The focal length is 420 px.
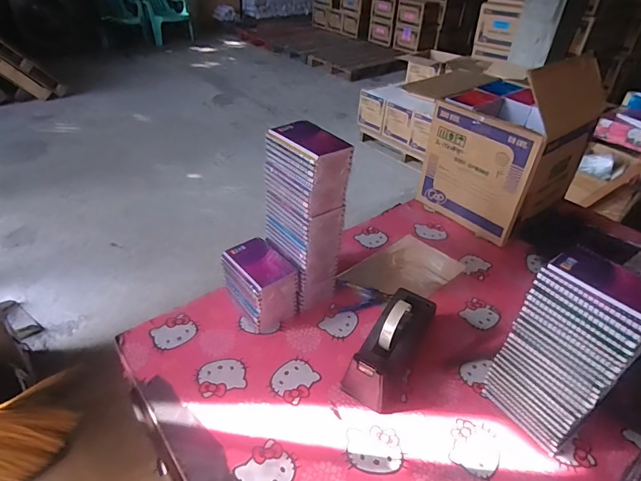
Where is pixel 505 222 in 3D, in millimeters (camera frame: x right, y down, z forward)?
(450, -43, 1011)

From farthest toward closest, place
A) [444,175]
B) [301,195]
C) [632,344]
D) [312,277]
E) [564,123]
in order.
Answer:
[444,175] → [564,123] → [312,277] → [301,195] → [632,344]

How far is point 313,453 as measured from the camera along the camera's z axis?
622mm

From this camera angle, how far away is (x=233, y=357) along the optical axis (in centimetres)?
75.3

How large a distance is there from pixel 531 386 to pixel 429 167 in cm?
66.1

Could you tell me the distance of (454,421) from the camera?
0.674 m

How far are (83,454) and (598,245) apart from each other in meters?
1.754

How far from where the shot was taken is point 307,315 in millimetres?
837

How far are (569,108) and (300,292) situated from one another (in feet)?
2.344

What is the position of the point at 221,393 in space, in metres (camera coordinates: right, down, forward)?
(-0.165, 0.256, 0.693)

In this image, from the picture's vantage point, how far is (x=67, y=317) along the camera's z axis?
1998 mm

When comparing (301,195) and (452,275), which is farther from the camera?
(452,275)

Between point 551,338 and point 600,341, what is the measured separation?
65 mm

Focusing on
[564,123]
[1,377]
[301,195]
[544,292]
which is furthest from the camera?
[1,377]

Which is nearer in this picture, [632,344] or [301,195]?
[632,344]

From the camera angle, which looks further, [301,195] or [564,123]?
[564,123]

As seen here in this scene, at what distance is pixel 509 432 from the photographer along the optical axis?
2.167 feet

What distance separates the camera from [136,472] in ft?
4.776

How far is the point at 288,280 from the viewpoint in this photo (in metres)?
0.797

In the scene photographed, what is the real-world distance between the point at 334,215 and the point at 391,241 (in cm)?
34.6

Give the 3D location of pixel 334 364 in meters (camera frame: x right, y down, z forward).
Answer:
(0.025, 0.225, 0.752)

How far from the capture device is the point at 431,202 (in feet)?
3.883

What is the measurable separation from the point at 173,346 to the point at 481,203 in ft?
2.610
